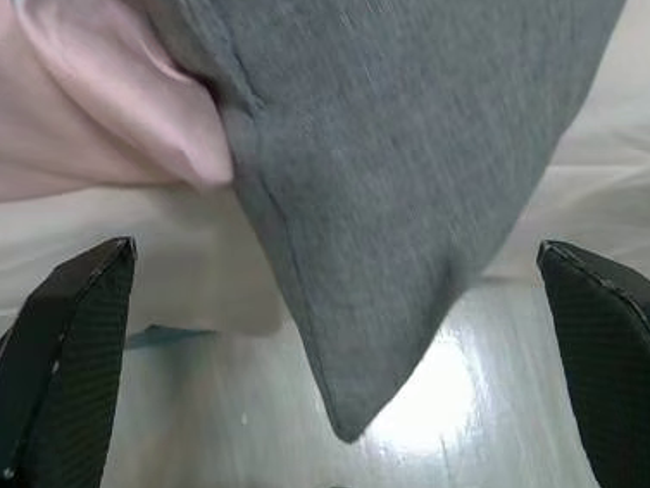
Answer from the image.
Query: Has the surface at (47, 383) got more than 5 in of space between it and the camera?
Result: nope
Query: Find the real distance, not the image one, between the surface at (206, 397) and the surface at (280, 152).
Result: 23.6 in
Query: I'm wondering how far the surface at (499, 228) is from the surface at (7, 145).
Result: 6.4 in
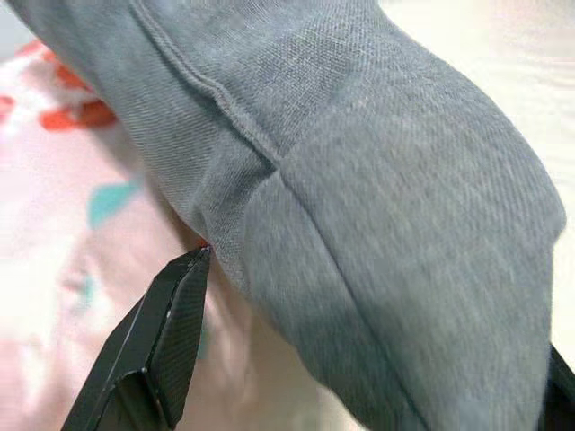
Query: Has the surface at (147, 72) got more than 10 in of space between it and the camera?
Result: nope
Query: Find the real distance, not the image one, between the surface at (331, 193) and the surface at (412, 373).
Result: 1.4 in
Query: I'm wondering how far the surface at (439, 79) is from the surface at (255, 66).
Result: 1.7 in
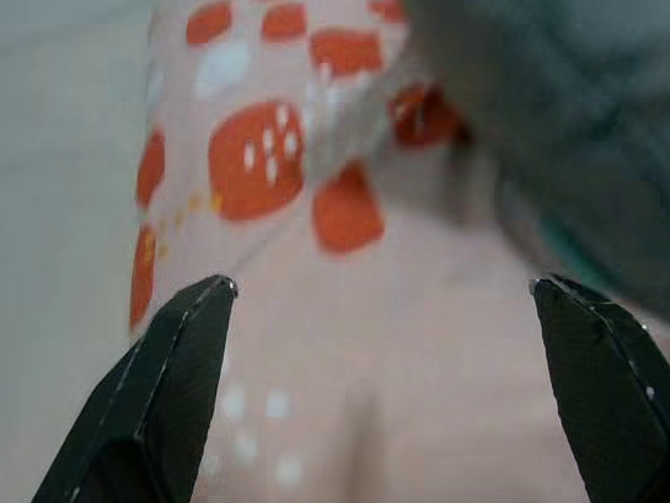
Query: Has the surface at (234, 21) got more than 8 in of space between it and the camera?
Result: yep
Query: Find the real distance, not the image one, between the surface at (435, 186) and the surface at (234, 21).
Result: 9.0 in
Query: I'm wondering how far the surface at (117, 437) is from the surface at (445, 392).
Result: 7.5 in
